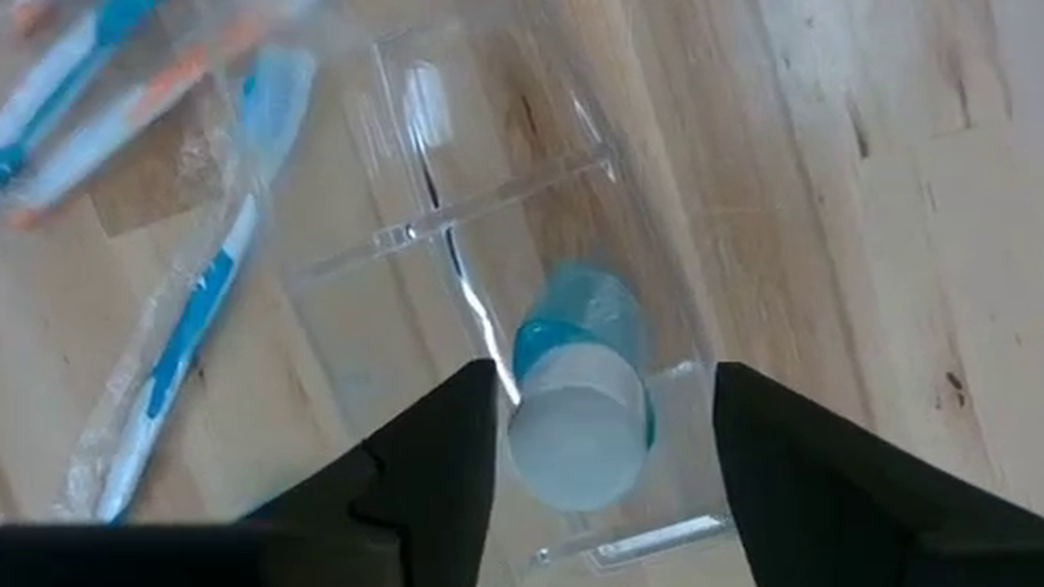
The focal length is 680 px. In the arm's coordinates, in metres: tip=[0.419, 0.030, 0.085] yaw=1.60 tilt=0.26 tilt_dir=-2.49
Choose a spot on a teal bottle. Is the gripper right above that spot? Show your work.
Teal bottle: at (579, 396)
Where the gripper would land: (607, 386)
Error right in the image ≈ -0.004 m
Error up in the image ≈ 0.002 m
Image right, in the arm's axes = (cos(yaw), sin(yaw)) = (cos(1.60), sin(1.60)) = (-0.029, 1.000)
Image up, in the arm's axes = (-sin(yaw), cos(yaw)) = (-1.000, -0.029)
Move = error right × image right + error up × image up = -0.004 × (-0.029, 1.000) + 0.002 × (-1.000, -0.029) = (-0.002, -0.004) m
New position = tip + move = (0.419, 0.030) + (-0.002, -0.004) = (0.417, 0.026) m
Distance to move = √((-0.002)² + (-0.004)²) = 0.004 m
Lined up (within 0.02 m)? 0.004 < 0.02, so yes
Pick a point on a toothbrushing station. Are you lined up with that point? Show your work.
Toothbrushing station: at (497, 291)
Where the gripper would land: (607, 386)
Error right in the image ≈ -0.038 m
Error up in the image ≈ -0.002 m
Image right, in the arm's axes = (cos(yaw), sin(yaw)) = (cos(1.60), sin(1.60)) = (-0.029, 1.000)
Image up, in the arm's axes = (-sin(yaw), cos(yaw)) = (-1.000, -0.029)
Move = error right × image right + error up × image up = -0.038 × (-0.029, 1.000) + (-0.002) × (-1.000, -0.029) = (0.003, -0.038) m
New position = tip + move = (0.419, 0.030) + (0.003, -0.038) = (0.422, -0.008) m
Distance to move = √(0.003² + (-0.038)²) = 0.038 m
Lined up (within 0.02 m)? 0.038 ≥ 0.02, so no
